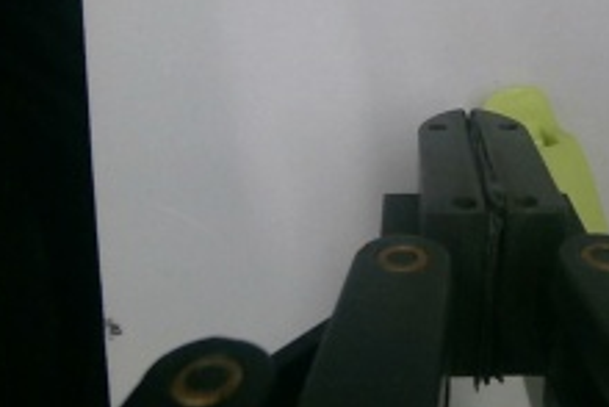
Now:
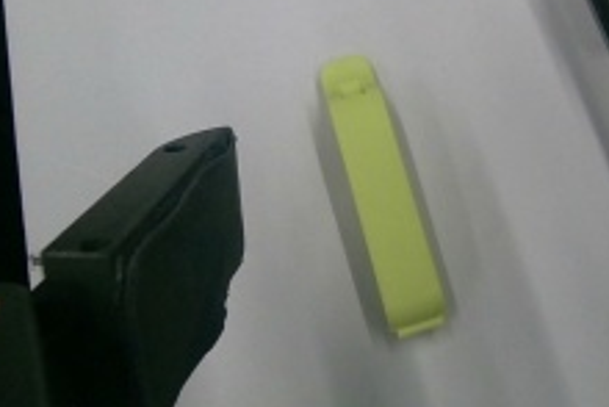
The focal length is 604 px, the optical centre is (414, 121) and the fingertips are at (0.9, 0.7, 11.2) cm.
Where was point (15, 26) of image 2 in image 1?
[93, 16]
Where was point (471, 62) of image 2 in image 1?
out of view
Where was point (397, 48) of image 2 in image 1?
[580, 77]
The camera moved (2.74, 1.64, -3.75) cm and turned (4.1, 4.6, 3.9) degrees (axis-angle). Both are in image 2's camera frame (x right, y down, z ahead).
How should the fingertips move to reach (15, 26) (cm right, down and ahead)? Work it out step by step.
Same point in image 1: (93, 16)
Lens distortion: small
Without the rotation = (93, 16) rotated by (-4.1, -4.6, -3.9) degrees = (26, 81)
Parallax in y = 81 − 26 = 55 px
Pixels from centre = 81 − 121 = -40 px
Depth = (focal length × move down − pixels from centre × move ahead) / parallax = (604 × 1.64 − (-40) × (-3.75)) / 55 = (990.56 − 150) / 55 = 840.56 / 55 = 15.3 cm
Right of the camera = (x − centre x) × depth / focal length = (15 − 414) × 15.3 / 604 = -10.1 cm
Down from the camera = (y − centre y) × depth / focal length = (26 − 121) × 15.3 / 604 = -2.4 cm
Offset = (right, down, depth) − fingertips = (-10.1, -2.4, 15.3) − (0.9, 0.7, 11.2) = (-11.0, -3.1, 4.1) cm
Between the fingers? no
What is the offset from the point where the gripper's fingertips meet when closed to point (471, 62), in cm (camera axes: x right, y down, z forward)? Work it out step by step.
Same point in image 1: out of view, so can't triangulate
Estimated depth ≈ 15.7 cm
Right of the camera = (x − centre x) × depth / focal length = (471 − 414) × 15.7 / 604 = 1.5 cm
Down from the camera = (y − centre y) × depth / focal length = (62 − 121) × 15.7 / 604 = -1.5 cm
Offset = (right, down, depth) − fingertips = (1.5, -1.5, 15.7) − (0.9, 0.7, 11.2) = (0.6, -2.2, 4.5) cm
Between the fingers? no
